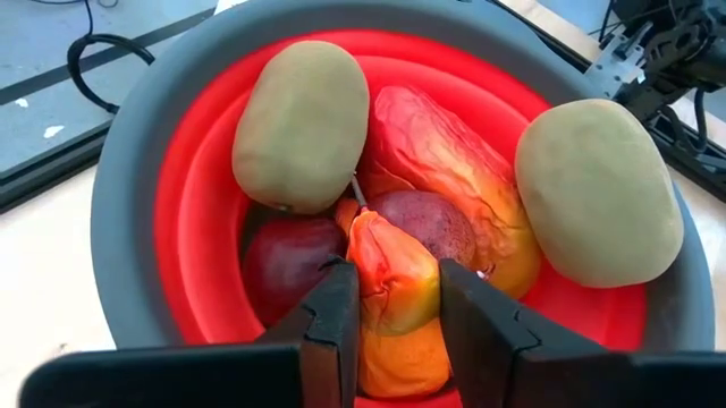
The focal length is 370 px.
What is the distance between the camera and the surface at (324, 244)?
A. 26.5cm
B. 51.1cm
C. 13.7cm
C.
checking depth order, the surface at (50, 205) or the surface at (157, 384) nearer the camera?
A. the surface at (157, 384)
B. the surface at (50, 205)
A.
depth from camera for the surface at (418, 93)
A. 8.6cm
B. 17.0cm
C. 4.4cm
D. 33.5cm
B.
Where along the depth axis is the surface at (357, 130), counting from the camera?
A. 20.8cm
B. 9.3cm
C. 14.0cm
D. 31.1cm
C.
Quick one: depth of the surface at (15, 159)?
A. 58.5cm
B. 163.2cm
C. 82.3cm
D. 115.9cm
D.
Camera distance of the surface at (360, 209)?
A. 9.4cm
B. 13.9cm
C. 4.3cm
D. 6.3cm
B.
